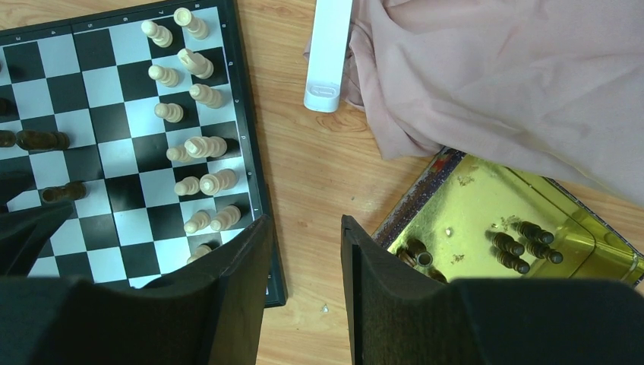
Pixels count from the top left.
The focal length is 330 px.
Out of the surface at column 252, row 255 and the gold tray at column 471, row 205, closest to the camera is the surface at column 252, row 255.
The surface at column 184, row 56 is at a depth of 9.5 in.
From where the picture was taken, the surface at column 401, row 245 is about 12.0 in away.
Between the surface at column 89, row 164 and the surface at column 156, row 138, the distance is 2.6 in.
